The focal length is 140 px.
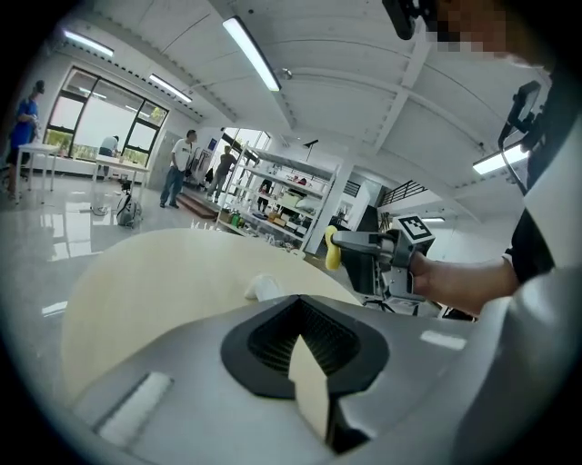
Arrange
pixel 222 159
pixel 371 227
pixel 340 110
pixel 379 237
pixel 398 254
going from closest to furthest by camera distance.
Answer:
pixel 398 254, pixel 379 237, pixel 340 110, pixel 222 159, pixel 371 227

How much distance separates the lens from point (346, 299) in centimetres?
59.4

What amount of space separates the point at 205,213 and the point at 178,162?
134.1 centimetres

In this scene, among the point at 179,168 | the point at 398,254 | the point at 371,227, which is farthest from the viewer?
the point at 371,227

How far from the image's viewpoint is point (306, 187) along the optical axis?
238.1cm

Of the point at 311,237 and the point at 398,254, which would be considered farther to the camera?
the point at 311,237

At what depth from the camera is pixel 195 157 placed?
4177mm

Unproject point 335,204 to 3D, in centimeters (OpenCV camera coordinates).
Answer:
(82.8, -51.9, 272.3)

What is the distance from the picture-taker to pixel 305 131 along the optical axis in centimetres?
278.9

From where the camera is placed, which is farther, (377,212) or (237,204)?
(377,212)

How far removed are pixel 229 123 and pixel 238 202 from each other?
2.868 m

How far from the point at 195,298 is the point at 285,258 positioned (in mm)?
568

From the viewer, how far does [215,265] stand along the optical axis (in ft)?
1.500

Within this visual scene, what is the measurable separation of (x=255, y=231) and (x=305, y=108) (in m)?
2.728

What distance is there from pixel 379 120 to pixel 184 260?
9.570ft

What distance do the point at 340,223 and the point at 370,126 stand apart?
133.25 inches

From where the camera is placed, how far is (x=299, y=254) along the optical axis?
2211mm

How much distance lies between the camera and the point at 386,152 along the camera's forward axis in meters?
2.340

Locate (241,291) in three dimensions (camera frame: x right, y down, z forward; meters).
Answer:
(-0.166, 0.191, 0.393)

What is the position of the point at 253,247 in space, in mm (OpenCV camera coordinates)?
(-241, 102, 780)

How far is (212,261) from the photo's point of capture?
0.472 meters

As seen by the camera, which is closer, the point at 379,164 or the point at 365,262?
the point at 365,262

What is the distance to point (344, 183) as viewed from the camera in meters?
2.657
